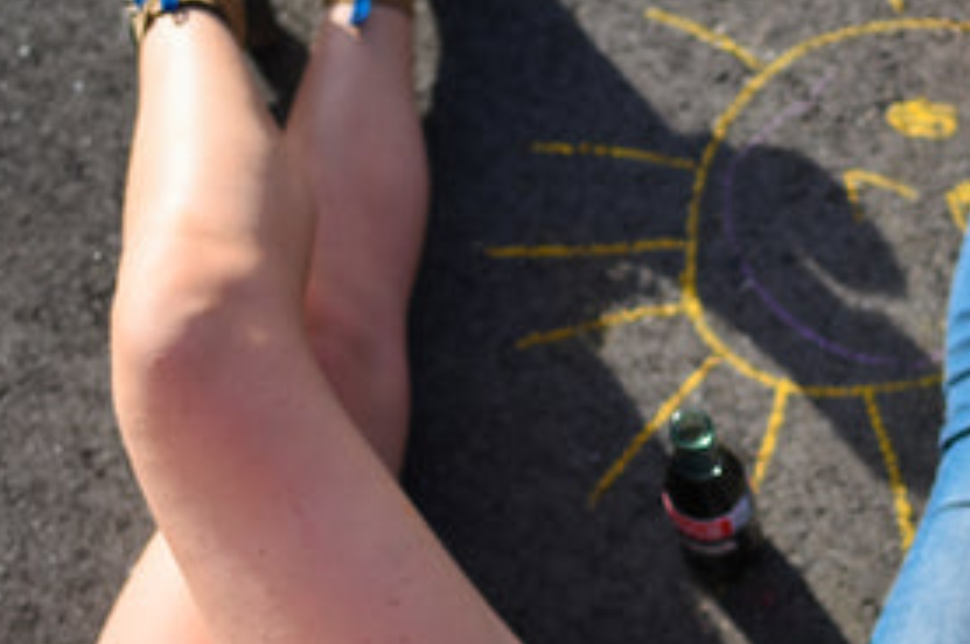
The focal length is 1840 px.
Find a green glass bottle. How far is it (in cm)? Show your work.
Location: (709, 495)
Endpoints: (684, 411), (730, 568)
Size in pixels = sqrt((730 - 684)^2 + (568 - 411)^2) = 164 px
Real size ≈ 10.4 cm
Depth = focal length * real size / size in pixels = 1840 * 10.4 / 164 = 116.7 cm
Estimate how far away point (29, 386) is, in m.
1.33
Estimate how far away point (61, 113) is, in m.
1.41
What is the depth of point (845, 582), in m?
1.25
